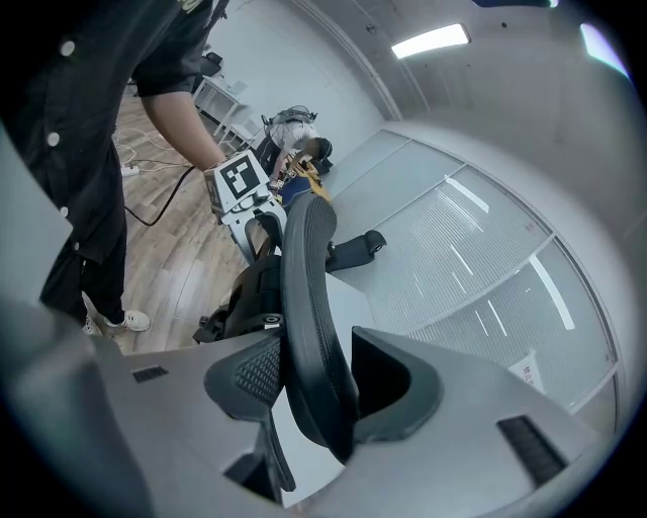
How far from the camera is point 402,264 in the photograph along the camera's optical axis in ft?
4.000

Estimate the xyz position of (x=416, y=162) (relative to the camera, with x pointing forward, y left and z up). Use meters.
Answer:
(1.520, -1.092, 1.162)

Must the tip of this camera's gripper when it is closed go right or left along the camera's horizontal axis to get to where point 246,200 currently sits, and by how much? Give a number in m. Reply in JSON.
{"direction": "left", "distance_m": 0.123}

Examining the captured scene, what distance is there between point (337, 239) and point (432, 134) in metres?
1.996

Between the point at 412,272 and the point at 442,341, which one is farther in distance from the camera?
the point at 412,272

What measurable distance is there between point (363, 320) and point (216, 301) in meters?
1.053

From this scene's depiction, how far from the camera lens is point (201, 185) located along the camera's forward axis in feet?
4.134

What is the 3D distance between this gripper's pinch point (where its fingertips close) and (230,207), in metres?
0.210

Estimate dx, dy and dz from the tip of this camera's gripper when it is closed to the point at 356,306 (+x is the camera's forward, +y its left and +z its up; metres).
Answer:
(0.966, -0.230, -0.290)

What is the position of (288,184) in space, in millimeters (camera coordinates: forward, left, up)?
(1643, 424, 852)

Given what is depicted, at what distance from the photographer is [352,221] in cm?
181.2

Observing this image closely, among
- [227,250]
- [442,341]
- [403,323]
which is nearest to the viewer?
[442,341]

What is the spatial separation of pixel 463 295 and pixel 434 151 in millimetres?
1682

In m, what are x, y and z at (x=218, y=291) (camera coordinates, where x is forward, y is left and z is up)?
(0.984, 0.782, -0.244)

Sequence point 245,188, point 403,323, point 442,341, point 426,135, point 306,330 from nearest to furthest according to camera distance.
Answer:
point 306,330 < point 245,188 < point 442,341 < point 403,323 < point 426,135

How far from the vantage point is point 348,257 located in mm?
1297

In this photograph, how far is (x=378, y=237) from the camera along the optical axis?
1.300 meters

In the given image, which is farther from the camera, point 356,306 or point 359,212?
point 359,212

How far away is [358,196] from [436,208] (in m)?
1.017

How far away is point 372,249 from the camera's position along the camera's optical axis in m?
1.234

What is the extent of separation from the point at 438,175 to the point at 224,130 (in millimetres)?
3241

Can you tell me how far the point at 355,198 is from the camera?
6.451ft

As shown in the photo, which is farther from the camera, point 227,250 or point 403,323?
point 227,250

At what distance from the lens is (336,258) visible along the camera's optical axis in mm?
1343

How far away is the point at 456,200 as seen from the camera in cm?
106.9

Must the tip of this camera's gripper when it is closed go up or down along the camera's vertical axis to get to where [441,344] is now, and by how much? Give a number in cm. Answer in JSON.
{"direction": "down", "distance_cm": 52.0}

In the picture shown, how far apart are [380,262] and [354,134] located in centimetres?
265.1
